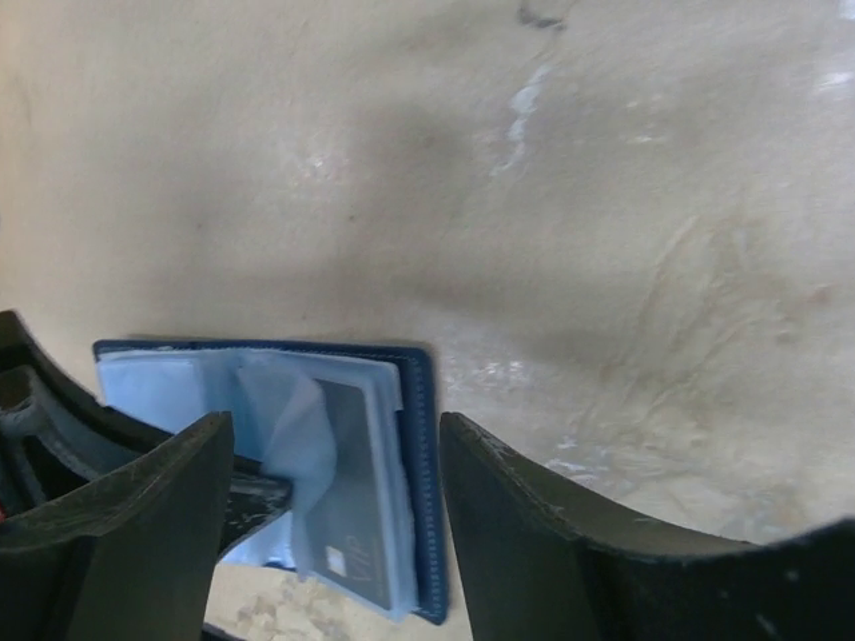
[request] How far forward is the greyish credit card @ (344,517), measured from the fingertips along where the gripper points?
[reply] 13 millimeters.
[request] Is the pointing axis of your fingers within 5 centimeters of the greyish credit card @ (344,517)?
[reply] Nope.
